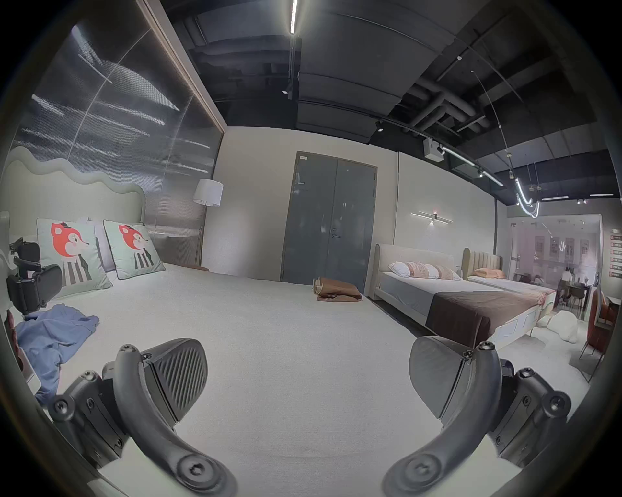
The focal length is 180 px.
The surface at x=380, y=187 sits 3.01 meters from the camera.
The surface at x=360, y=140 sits 2.85 meters from the camera.
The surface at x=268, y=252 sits 2.87 meters from the camera.
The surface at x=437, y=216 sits 3.13 meters from the camera.
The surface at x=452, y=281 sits 2.34 meters from the camera.
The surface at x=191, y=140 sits 1.85 meters from the camera.
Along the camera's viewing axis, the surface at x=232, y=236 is 2.78 meters out.
